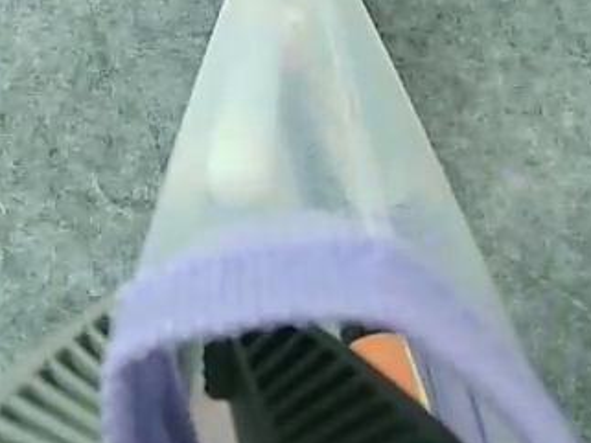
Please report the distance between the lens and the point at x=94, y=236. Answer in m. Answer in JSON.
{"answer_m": 0.254}

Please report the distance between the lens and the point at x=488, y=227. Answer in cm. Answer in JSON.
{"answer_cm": 28.1}

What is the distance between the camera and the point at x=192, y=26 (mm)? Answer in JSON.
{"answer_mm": 249}

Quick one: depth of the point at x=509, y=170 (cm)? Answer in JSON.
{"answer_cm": 27.6}

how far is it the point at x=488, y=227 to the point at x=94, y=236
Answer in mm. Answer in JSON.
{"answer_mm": 127}

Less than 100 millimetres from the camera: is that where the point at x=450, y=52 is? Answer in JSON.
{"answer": false}

